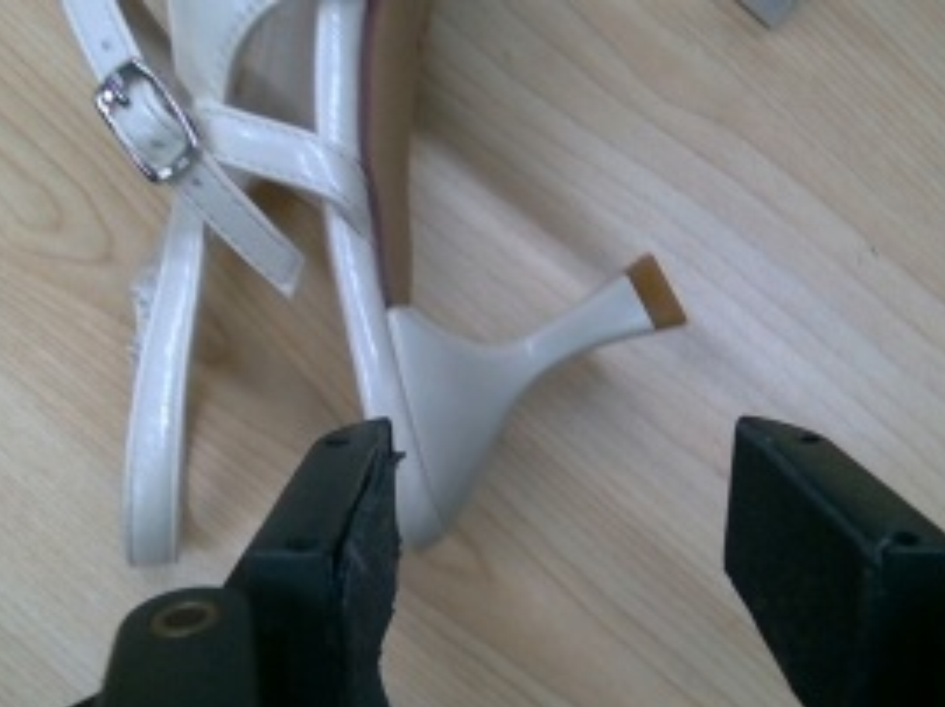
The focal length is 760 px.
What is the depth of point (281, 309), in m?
0.18
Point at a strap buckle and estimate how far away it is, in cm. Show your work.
Position in the image: (162, 166)
Opposite edges: (114, 70), (180, 169)
Span in the image = sqrt((180 - 114)^2 + (169 - 70)^2) = 119 px
Actual span ≈ 1.8 cm
Distance from the camera = focal length * actual span / span in the image = 760 * 1.8 / 119 = 11.5 cm
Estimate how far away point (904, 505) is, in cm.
7.7
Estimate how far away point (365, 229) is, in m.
0.13
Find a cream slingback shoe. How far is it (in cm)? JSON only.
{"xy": [306, 61], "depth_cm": 13.4}
